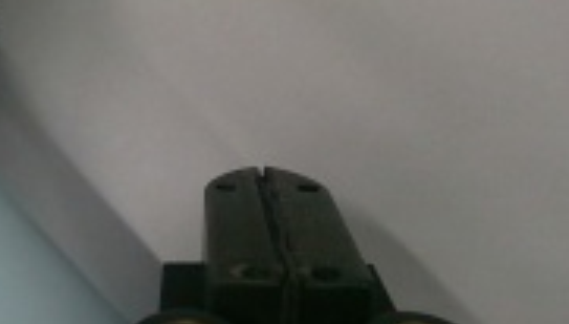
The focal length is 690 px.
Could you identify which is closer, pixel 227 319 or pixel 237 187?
pixel 227 319

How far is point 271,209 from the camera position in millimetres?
90

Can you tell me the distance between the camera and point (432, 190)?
11.8 centimetres

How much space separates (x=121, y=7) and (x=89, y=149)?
2.9cm

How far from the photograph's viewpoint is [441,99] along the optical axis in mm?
124

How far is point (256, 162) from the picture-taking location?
4.69 inches

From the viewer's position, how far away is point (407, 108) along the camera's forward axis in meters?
0.123

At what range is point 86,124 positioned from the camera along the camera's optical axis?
12.0 centimetres

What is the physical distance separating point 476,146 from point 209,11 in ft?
0.176

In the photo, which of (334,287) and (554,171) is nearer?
(334,287)

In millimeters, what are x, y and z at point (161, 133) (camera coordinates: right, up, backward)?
(-22, 5, -120)

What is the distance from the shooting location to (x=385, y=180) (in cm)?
11.8

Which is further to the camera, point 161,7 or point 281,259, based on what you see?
point 161,7

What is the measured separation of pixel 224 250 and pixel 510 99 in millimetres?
68

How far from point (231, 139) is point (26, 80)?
4.0 centimetres

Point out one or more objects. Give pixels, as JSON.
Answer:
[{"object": "brush handle", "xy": [1, 316]}]

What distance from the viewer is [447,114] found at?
123mm

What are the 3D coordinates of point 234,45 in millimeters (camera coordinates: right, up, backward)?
(-10, 21, -126)
